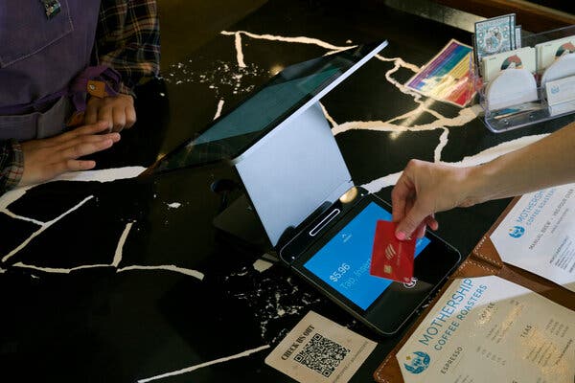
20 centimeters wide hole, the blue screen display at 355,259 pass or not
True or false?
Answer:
true
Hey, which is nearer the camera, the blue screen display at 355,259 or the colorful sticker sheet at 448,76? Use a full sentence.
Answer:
Of the blue screen display at 355,259 and the colorful sticker sheet at 448,76, nearest the camera position is the blue screen display.
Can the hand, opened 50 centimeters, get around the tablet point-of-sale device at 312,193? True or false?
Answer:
true
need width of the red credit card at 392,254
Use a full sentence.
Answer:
The width across the red credit card at 392,254 works out to 6 centimeters.
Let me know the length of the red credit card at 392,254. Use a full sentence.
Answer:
Judging from the image, the red credit card at 392,254 is about 8 centimeters long.
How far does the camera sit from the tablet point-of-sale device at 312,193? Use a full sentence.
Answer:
The range from the camera to the tablet point-of-sale device at 312,193 is 144 centimeters.
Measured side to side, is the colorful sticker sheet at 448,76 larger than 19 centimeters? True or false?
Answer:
false
